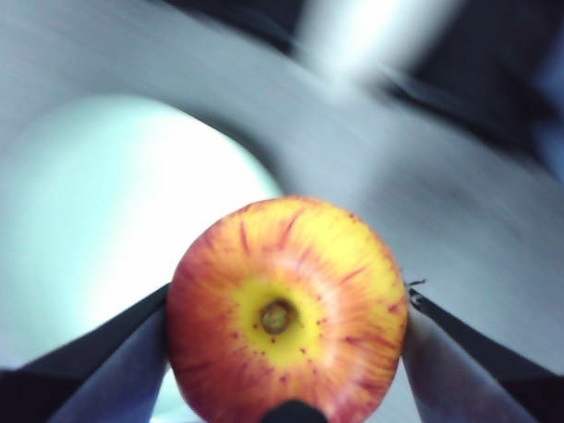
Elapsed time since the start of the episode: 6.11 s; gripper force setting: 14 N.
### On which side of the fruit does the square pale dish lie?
The pale dish is round rather than square, and it lies to the left of the fruit.

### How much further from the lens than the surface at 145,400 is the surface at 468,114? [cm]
Roughly 13.8 centimetres.

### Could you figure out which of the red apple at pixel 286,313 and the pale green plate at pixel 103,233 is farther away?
The pale green plate.

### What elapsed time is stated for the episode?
The stated elapsed time is 6.11 s.

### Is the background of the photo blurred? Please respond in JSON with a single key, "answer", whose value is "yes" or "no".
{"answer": "yes"}

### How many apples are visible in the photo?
There is one apple visible in the photo.

